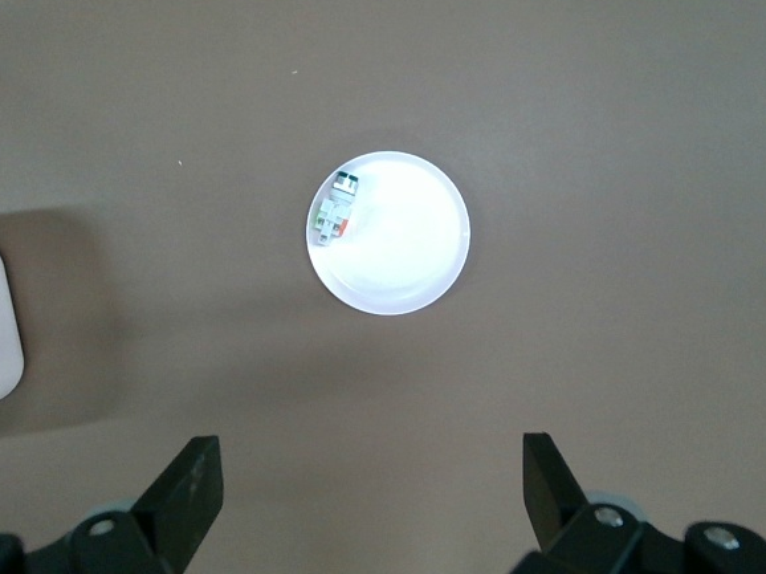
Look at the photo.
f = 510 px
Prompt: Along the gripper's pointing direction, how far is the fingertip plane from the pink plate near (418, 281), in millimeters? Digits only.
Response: 436

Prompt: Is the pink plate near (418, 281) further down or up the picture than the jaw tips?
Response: Up.

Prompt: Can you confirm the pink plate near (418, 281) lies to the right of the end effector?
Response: Yes.

